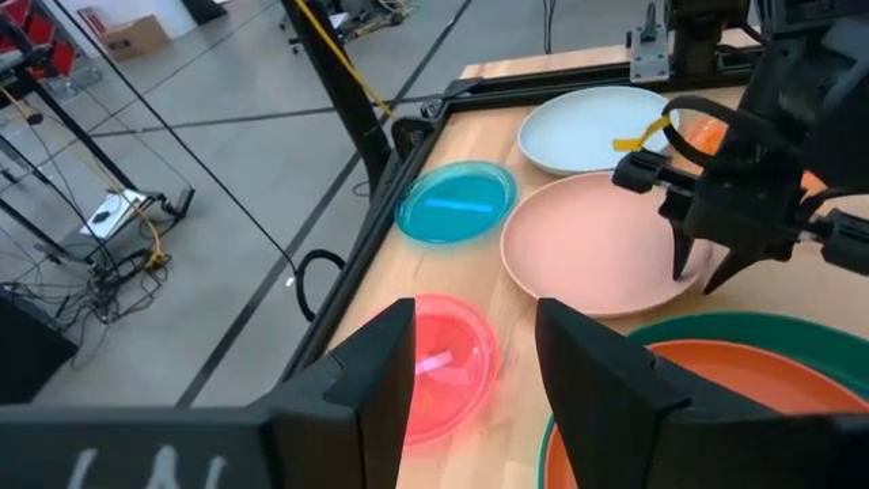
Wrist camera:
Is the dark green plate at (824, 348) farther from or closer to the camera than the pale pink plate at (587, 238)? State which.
closer
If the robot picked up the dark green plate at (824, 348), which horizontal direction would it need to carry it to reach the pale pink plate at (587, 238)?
left
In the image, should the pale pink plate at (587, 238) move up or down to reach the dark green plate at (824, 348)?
down
